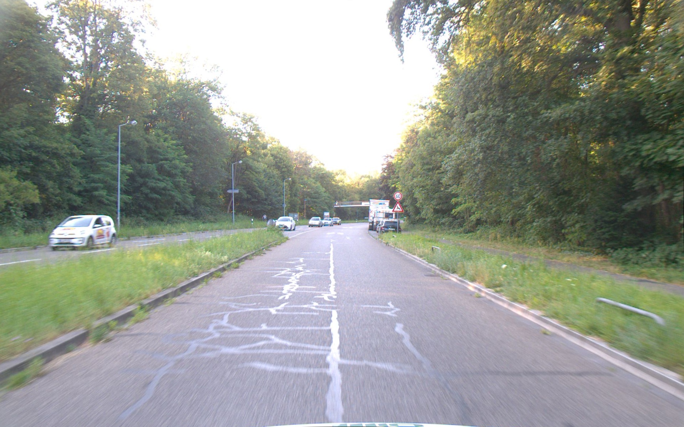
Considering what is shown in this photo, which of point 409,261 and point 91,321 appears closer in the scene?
point 91,321

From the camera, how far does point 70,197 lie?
4160cm

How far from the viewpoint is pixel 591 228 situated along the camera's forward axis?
1989 cm

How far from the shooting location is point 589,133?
54.3 ft

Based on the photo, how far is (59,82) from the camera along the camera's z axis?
1469 inches

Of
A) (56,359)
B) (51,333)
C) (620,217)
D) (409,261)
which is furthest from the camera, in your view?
(409,261)

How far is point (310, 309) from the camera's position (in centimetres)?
972

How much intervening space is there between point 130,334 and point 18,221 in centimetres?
2994

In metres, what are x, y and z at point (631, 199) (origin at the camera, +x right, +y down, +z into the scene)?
(9.56, -0.36, 19.37)

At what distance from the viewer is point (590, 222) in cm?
2052

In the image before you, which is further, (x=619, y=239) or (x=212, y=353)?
(x=619, y=239)

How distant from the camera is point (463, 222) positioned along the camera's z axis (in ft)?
169

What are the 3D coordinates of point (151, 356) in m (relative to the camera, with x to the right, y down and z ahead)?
(-2.19, 1.55, 6.41)

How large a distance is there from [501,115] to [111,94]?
36.7 m

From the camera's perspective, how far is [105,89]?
161 feet

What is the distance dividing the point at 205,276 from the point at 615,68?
12.8 meters

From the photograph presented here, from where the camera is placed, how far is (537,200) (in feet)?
84.9

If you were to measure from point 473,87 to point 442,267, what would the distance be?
255 inches

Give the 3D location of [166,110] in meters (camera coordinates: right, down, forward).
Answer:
(-20.75, -10.91, 65.84)

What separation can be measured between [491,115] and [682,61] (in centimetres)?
562

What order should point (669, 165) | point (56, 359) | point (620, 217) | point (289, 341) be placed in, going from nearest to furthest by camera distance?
point (56, 359), point (289, 341), point (669, 165), point (620, 217)

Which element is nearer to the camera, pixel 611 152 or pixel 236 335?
pixel 236 335

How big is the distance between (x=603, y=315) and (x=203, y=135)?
63.7 metres
